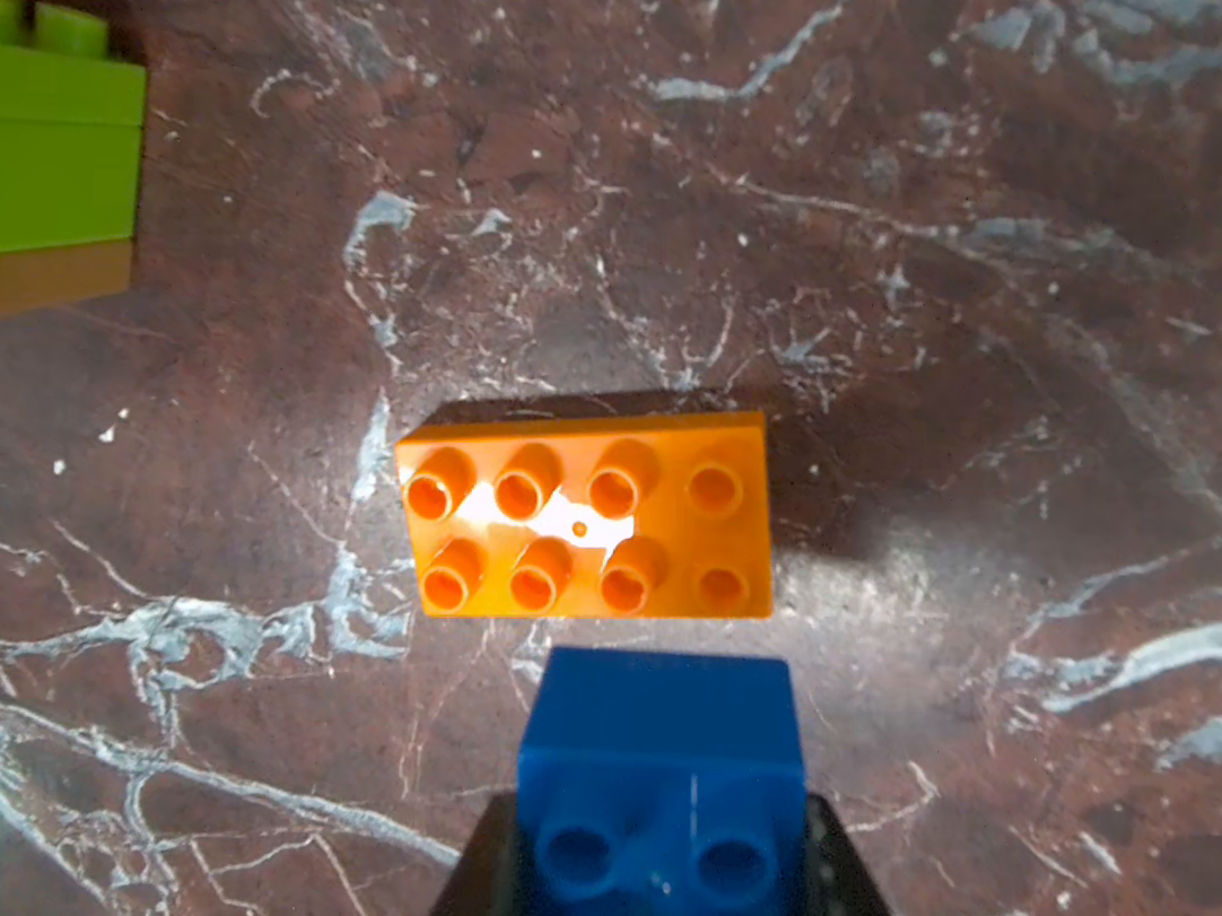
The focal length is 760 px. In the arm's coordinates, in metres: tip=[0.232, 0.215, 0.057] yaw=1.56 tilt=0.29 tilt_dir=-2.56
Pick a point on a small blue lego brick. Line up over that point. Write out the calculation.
Small blue lego brick: pixel (662, 764)
Where the gripper would land: (657, 832)
Error right in the picture: about 0.002 m
Error up in the picture: about 0.016 m
Picture right, in the arm's axes = (cos(yaw), sin(yaw)) = (cos(1.56), sin(1.56)) = (0.011, 1.000)
Picture up, in the arm's axes = (-sin(yaw), cos(yaw)) = (-1.000, 0.011)
Move = error right * picture right + error up * picture up = 0.002 * (0.011, 1.000) + 0.016 * (-1.000, 0.011) = (-0.016, 0.002) m
New position = tip + move = (0.232, 0.215) + (-0.016, 0.002) = (0.216, 0.217) m
Distance to move = sqrt((-0.016)^2 + 0.002^2) = 0.016 m
Already lined up (within 0.02 m)? 0.016 < 0.02, so yes
